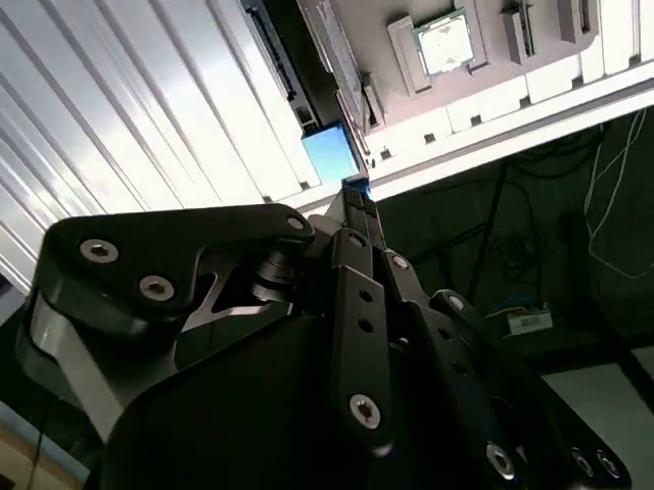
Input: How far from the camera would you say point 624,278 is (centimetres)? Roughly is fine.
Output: That's 142 centimetres.
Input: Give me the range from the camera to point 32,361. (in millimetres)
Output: Estimated at 81 millimetres.
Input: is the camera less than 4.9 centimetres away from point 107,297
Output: No.
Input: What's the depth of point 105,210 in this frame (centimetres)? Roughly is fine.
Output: I'd estimate 41 centimetres.
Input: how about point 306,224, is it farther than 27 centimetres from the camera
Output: No.
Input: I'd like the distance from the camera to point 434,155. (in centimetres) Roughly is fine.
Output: Looks like 36 centimetres.
